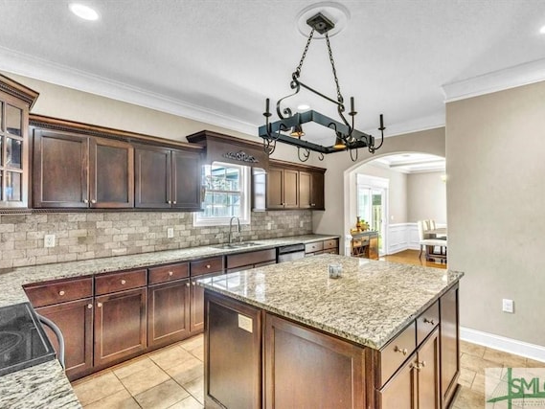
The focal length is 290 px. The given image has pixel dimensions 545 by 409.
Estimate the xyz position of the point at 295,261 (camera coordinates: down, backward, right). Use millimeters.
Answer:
(544, -2702, 218)

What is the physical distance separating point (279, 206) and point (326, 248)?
119 centimetres

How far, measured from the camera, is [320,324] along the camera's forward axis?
129 cm

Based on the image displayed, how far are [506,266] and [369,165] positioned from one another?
16.4ft

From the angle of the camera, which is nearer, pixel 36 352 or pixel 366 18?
pixel 36 352

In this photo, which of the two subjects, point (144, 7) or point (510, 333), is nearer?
point (144, 7)

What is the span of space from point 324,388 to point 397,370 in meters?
0.35

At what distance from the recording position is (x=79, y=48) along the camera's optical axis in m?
2.42

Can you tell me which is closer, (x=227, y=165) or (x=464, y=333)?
(x=464, y=333)

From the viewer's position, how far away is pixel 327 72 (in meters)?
2.82

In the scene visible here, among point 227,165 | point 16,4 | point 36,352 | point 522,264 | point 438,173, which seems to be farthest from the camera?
point 438,173

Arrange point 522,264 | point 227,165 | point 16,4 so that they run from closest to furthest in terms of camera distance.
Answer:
point 16,4 → point 522,264 → point 227,165

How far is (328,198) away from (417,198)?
218 inches

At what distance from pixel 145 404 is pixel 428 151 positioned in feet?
14.7

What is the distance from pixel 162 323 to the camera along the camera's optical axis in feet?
9.46

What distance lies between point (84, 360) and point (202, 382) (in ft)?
3.28

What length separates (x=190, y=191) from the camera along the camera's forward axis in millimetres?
3489

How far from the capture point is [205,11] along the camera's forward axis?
1.95 m

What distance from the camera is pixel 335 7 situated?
1877 millimetres

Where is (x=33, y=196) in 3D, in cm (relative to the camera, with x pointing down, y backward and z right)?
(-6, -239, -197)

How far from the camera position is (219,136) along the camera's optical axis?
11.9ft

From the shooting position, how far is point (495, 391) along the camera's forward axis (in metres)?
2.24

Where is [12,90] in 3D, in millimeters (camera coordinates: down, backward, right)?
(-817, -2078, -1859)
